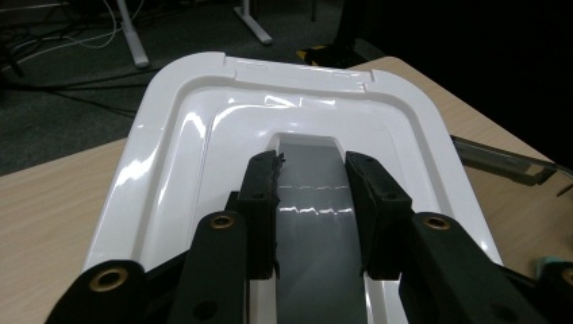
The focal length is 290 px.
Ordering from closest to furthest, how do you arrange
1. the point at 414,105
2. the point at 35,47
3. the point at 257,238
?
the point at 257,238
the point at 414,105
the point at 35,47

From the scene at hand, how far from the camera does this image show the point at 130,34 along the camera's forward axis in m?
1.714

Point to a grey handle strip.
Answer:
(312, 203)

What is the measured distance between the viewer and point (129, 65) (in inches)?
62.61

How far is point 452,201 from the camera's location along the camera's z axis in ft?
0.456

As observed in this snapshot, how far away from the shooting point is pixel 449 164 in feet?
0.522

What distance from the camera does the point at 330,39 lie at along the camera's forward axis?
2.021 meters

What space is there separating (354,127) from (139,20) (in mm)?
2214

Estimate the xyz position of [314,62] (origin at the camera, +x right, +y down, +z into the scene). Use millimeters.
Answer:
(168, -609, 1792)

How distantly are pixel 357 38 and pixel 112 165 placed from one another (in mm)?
1665

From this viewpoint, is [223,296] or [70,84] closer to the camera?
[223,296]

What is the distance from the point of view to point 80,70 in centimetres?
151.8

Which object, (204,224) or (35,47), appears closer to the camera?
(204,224)

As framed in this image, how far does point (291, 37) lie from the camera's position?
1999 millimetres

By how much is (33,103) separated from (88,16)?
82.6 cm

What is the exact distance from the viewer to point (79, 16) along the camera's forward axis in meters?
1.822

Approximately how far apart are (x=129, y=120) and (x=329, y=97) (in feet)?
4.519

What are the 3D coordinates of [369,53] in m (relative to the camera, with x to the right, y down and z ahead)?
(0.490, -0.644, 1.727)
